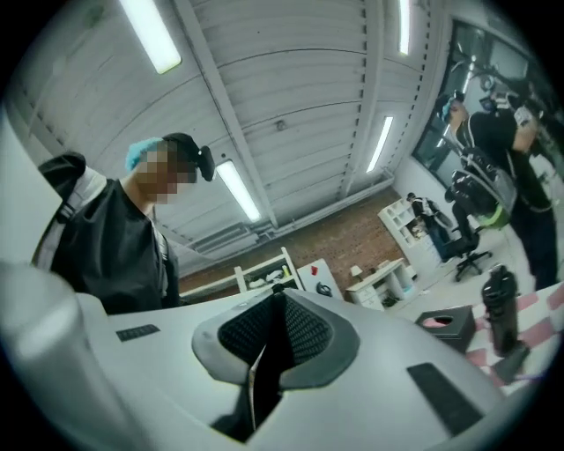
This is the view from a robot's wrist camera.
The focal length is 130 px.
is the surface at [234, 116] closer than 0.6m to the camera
Nope
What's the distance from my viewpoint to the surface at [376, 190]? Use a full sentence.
The distance from the camera to the surface at [376, 190] is 3.29m.
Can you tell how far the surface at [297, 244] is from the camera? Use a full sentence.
The camera is separated from the surface at [297, 244] by 3.23m.
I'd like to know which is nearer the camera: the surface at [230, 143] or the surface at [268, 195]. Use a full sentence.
When the surface at [230, 143] and the surface at [268, 195] are compared by distance to the camera, the closer is the surface at [230, 143].
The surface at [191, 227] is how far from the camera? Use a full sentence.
The camera depth at the surface at [191, 227] is 2.38m.
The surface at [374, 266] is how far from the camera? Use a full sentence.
The range from the camera to the surface at [374, 266] is 2.64m.
